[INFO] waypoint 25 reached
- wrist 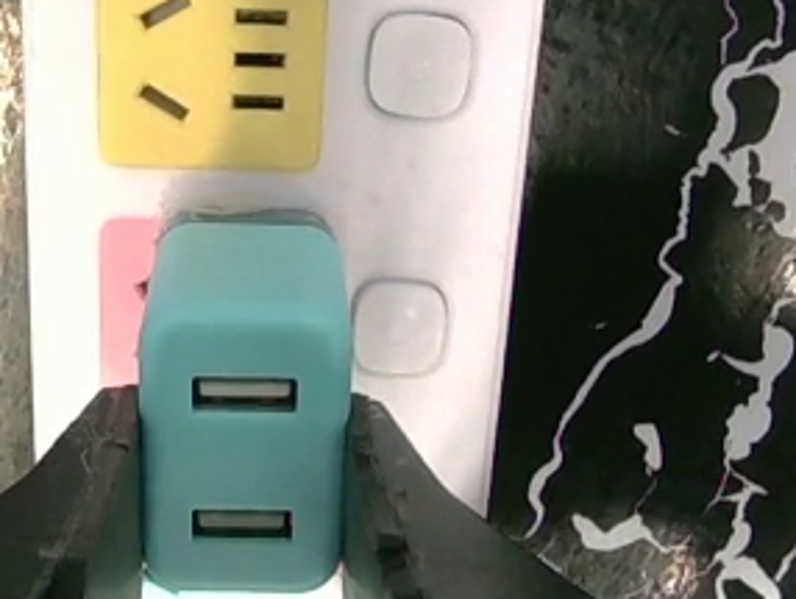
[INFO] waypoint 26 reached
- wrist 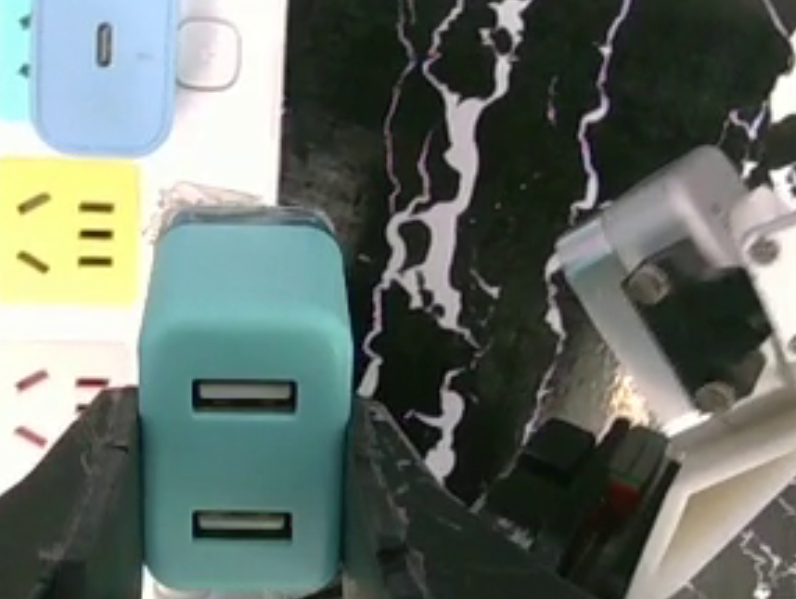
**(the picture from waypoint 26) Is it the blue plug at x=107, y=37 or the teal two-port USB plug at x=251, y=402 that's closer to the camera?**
teal two-port USB plug

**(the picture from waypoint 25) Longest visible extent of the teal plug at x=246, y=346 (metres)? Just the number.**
0.049

